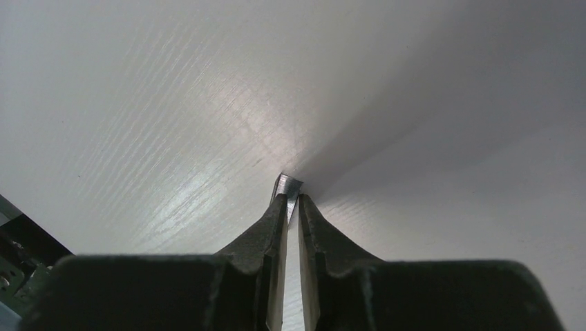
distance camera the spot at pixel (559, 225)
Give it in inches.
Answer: Roughly 4.8 inches.
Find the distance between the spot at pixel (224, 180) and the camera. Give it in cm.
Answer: Around 15.8 centimetres.
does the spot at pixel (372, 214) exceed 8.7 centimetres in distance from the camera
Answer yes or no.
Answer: yes
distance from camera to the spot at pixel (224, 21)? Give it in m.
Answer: Looks like 0.119 metres.
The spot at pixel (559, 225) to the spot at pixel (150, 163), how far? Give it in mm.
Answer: Roughly 198 millimetres.
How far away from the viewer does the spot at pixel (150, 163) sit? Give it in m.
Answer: It's about 0.167 metres away.
